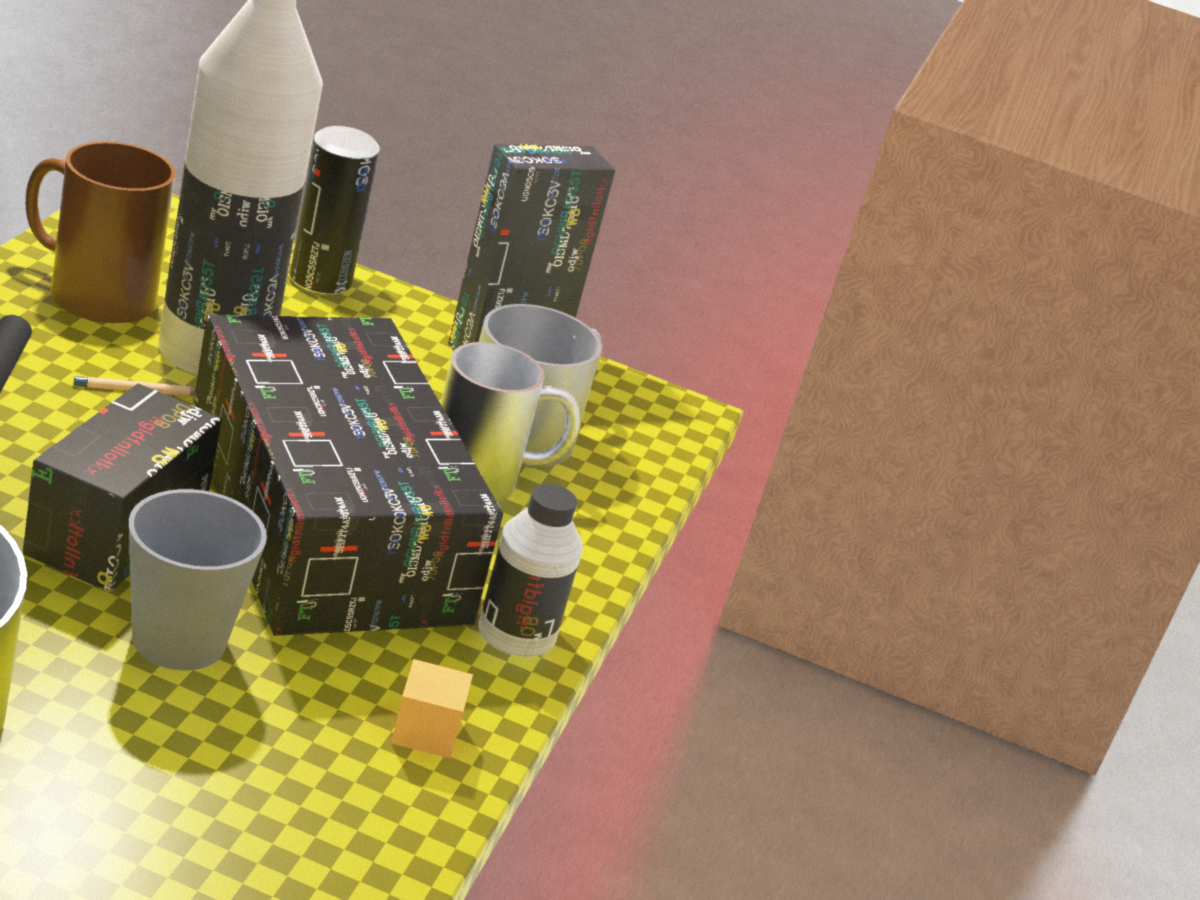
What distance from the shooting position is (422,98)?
13.461 feet

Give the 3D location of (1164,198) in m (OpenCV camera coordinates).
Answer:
(0.657, -0.293, 2.334)

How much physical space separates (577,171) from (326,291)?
24.9 cm

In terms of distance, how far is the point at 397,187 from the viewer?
371.7cm

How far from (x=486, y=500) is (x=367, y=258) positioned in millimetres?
2206

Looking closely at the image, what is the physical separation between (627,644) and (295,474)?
1458mm

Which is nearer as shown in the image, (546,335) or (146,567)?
(146,567)

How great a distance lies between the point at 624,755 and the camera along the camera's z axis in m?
2.490

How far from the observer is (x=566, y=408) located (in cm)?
146.6

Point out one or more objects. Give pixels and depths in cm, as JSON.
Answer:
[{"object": "mug", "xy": [106, 229], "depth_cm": 150.7}]

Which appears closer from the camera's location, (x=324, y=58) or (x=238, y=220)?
(x=238, y=220)

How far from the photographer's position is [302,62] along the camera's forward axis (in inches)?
55.76

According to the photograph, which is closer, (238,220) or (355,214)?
(238,220)

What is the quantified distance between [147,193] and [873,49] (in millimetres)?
3820

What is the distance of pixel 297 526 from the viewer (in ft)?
4.044

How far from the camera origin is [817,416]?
2.584 metres

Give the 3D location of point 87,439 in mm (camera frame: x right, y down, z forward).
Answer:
(-327, -7, 1279)

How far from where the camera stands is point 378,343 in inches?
56.48
